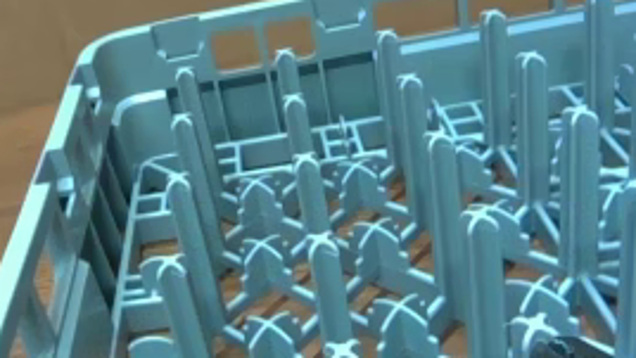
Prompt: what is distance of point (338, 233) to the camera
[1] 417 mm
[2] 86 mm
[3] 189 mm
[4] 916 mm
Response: [1] 417 mm

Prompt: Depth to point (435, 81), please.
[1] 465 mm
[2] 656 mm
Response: [1] 465 mm

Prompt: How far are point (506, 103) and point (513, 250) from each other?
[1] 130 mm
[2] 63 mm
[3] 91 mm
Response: [3] 91 mm

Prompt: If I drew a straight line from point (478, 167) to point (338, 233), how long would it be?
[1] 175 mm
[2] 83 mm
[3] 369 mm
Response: [2] 83 mm

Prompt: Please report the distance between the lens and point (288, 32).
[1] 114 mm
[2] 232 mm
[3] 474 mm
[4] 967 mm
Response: [3] 474 mm

